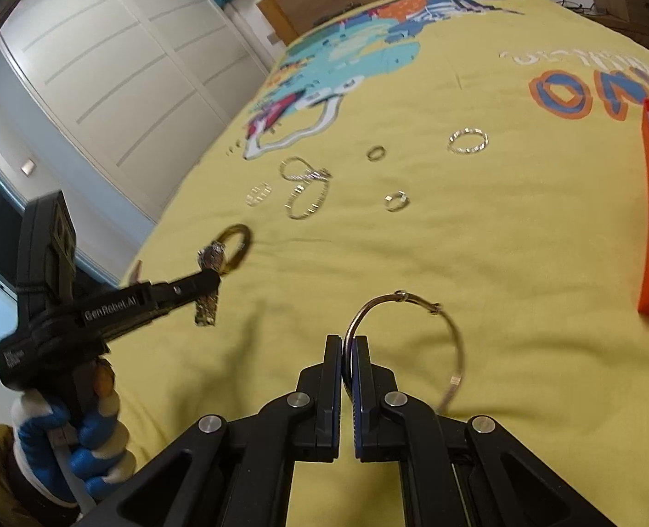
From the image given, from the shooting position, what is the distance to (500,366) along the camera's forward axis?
120mm

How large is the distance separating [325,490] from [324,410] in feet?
0.344

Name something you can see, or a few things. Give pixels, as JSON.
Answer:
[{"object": "thin silver hoop bangle", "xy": [453, 329]}]

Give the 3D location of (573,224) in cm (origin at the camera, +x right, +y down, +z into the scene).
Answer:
(16.1, -2.7, 13.0)

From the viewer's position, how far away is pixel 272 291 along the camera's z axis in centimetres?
25.3

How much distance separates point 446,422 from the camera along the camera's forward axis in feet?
0.215

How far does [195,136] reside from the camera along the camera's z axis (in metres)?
1.223

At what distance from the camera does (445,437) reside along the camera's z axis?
61 millimetres

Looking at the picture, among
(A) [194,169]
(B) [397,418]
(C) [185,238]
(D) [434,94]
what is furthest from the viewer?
(A) [194,169]

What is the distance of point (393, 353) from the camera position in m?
0.158

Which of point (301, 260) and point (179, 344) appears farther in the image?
point (179, 344)

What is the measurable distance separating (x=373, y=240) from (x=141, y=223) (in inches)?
48.74

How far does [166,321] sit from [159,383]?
93 mm

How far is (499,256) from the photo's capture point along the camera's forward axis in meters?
0.152

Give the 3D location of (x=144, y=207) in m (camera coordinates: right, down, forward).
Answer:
(-0.769, -0.241, 1.016)

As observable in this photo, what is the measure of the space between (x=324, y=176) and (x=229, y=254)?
5.75 inches

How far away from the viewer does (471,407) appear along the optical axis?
0.384 ft

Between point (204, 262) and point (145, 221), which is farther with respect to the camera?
point (145, 221)
